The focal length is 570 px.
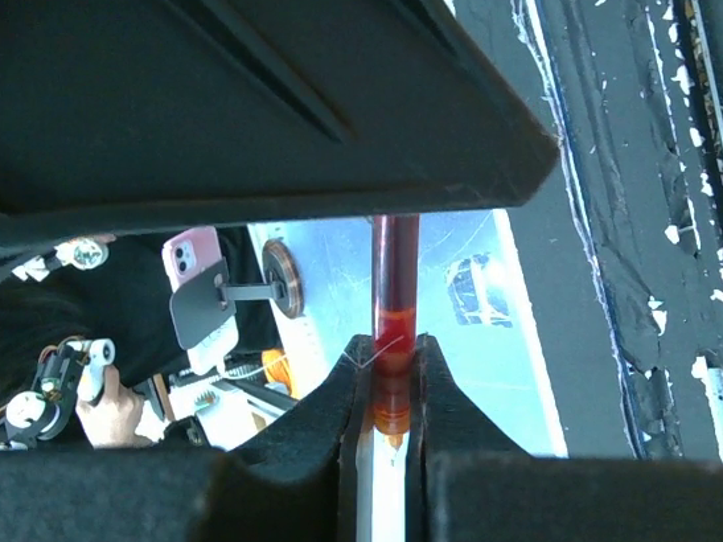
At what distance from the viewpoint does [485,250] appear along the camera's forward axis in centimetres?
34.1

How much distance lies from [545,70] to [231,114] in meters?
0.229

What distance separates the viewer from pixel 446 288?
387 mm

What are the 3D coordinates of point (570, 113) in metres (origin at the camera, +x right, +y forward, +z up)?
(0.100, 0.263, 0.076)

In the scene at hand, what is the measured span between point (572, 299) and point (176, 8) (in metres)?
0.259

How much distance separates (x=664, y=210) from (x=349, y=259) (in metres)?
0.307

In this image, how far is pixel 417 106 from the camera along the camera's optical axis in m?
0.083

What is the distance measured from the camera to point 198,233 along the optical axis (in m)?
0.608

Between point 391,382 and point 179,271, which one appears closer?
point 391,382

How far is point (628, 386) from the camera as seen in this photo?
275 millimetres

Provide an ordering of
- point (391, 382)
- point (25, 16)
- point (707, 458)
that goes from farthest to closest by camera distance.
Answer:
point (707, 458) > point (391, 382) > point (25, 16)

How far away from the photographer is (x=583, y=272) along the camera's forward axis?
10.96 inches

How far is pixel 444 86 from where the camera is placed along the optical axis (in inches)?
3.28

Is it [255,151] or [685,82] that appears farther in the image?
[685,82]

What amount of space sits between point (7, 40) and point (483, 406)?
1.193ft

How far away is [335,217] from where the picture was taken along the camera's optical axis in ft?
0.269

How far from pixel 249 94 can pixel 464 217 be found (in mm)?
285

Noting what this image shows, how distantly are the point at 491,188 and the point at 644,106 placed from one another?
0.183 meters

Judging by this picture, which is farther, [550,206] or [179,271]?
[179,271]

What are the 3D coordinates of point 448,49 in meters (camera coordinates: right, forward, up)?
(0.013, 0.082, 0.032)

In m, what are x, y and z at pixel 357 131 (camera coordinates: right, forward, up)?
(0.000, 0.081, 0.020)

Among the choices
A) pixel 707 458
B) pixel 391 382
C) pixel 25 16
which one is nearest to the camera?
pixel 25 16

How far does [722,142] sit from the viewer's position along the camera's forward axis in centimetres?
21.4
